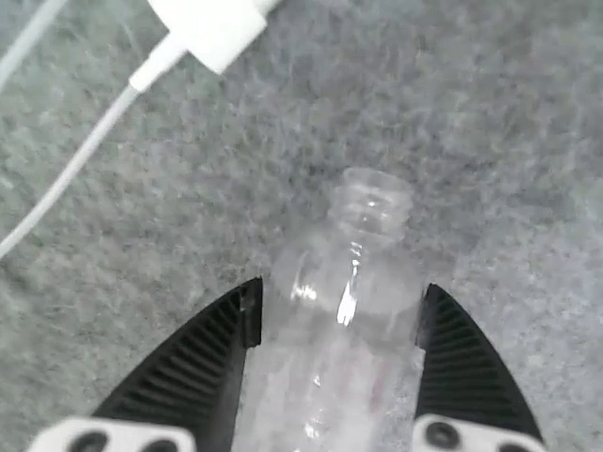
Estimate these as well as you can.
Out of point (570, 379) and the open bottle seen at (353, 321), the one further from the camera is point (570, 379).
Of point (547, 415) and point (533, 68), the camera is closer to point (533, 68).
The z-distance from the camera to point (576, 167) is 12.7 centimeters.
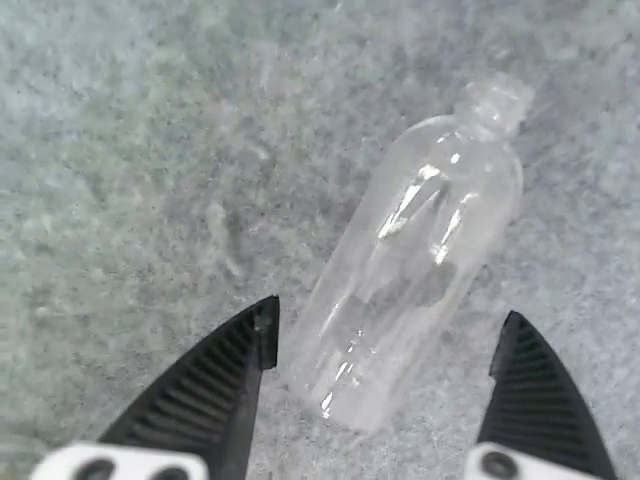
Out of point (379, 458) and point (586, 23), the one further from the camera is point (379, 458).
Of point (548, 203) and point (294, 49), the camera is closer to point (294, 49).
The z-distance from the camera to point (127, 212) is 15.0 centimeters.
